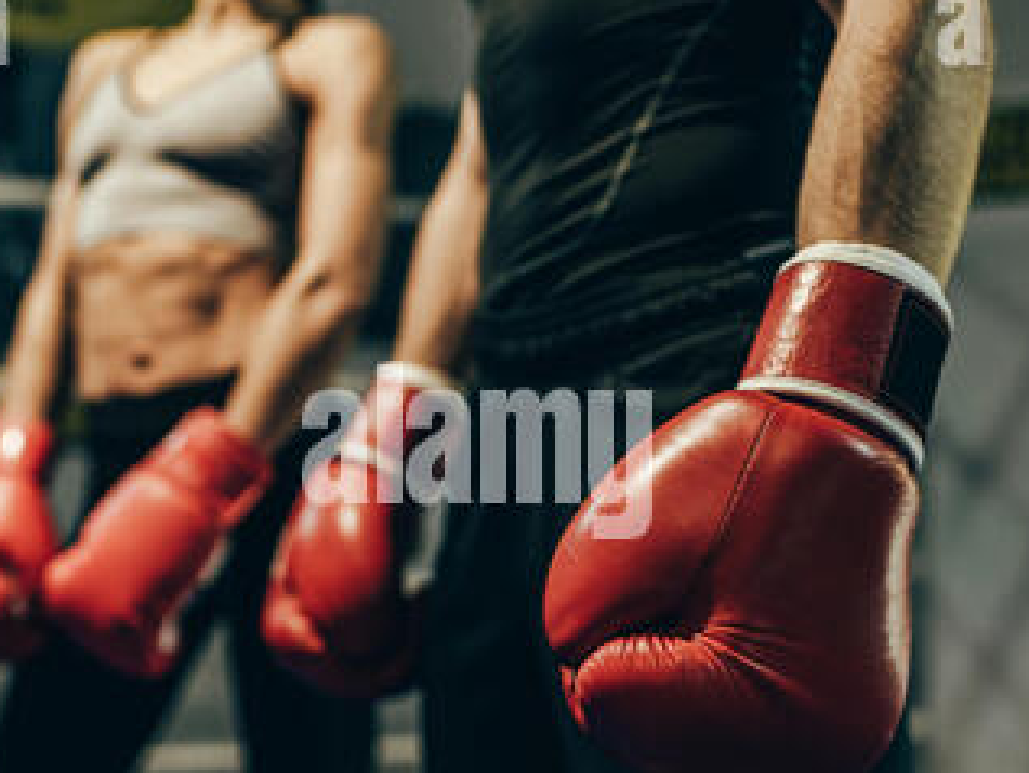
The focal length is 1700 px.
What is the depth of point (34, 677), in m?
1.60
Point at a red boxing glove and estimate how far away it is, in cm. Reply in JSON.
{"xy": [767, 544], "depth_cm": 98.7}
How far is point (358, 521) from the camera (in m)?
1.34
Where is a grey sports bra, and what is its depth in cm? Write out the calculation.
Position in the image: (193, 160)
Edge pixels: (69, 167), (300, 151)
Apparent size = sqrt((300 - 69)^2 + (167 - 151)^2) = 232 px
True size ≈ 22.6 cm
Depth = focal length * true size / apparent size = 1700 * 22.6 / 232 = 165.6 cm
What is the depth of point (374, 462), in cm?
134.8
